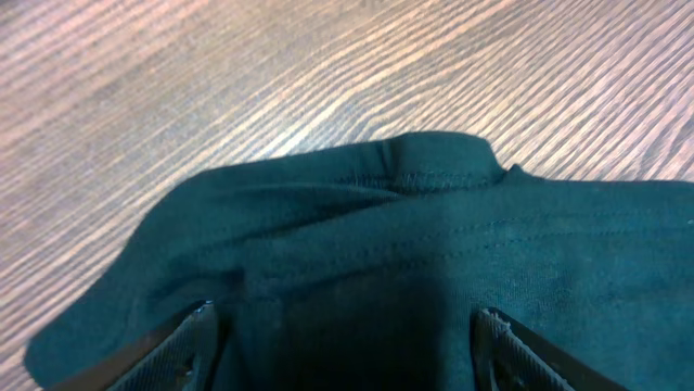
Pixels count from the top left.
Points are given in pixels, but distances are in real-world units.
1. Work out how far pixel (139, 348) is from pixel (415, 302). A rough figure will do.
About 7 centimetres
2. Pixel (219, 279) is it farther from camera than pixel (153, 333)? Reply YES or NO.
YES
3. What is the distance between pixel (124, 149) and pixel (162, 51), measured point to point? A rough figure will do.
About 5 centimetres
